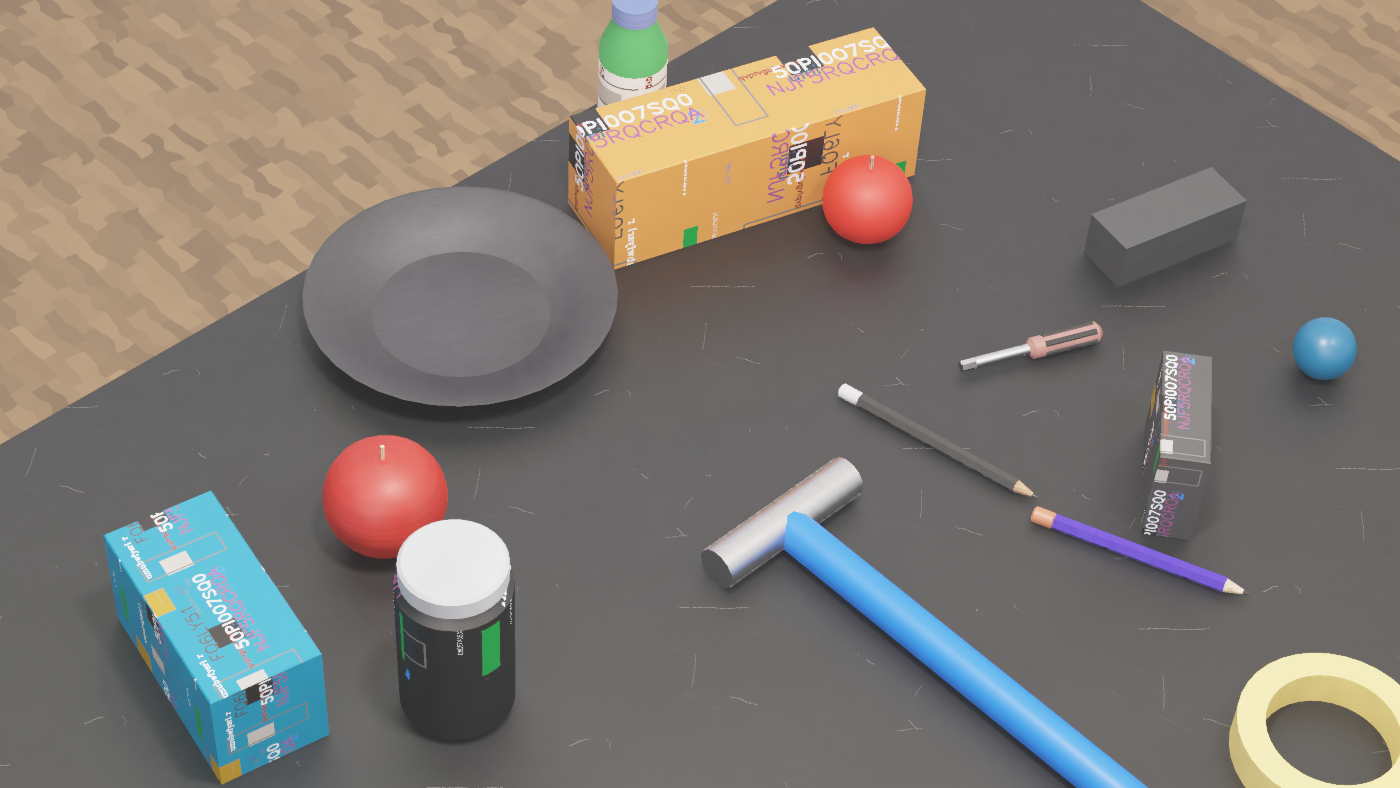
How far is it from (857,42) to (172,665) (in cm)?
65.3

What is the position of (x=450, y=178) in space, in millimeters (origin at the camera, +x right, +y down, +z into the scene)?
(-282, -244, 3030)

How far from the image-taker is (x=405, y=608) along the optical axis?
142.4 cm

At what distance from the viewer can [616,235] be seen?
1.737 metres

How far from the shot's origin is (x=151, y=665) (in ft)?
4.950

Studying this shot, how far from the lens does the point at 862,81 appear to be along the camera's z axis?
1.782 meters

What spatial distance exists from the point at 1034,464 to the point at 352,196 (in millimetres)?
1495

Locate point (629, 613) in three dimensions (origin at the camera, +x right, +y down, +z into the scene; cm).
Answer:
(-4.1, 12.8, 156.1)

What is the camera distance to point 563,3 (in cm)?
325.7

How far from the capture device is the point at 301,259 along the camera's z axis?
2.929m

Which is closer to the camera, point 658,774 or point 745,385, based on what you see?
point 658,774

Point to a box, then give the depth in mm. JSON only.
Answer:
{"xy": [1177, 445], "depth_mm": 1577}

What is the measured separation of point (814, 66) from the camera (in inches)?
70.50

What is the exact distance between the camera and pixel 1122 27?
1959 millimetres

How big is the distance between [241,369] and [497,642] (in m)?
0.335

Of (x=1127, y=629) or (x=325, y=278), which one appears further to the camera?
(x=325, y=278)

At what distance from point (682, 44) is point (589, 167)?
1498 mm

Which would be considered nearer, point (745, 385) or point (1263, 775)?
point (1263, 775)
